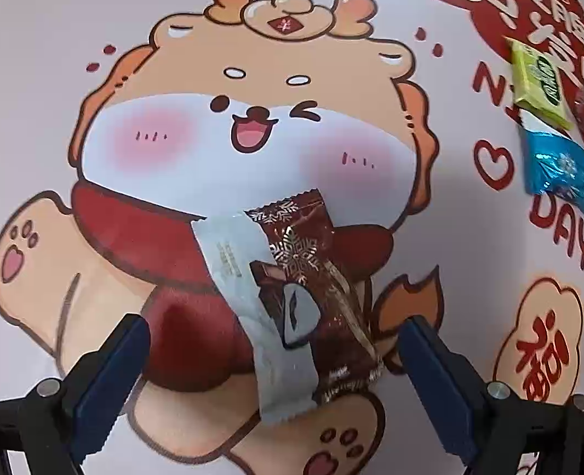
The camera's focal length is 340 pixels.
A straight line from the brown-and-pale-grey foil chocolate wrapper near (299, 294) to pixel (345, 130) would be 79 mm long.
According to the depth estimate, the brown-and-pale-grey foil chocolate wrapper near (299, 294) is 118 mm from the camera.
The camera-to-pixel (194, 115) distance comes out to 144 mm.
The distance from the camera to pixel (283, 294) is 116 mm.
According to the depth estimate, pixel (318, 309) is 118 mm from the camera.
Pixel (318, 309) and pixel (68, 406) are 87 mm apart.
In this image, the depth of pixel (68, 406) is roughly 60 mm.
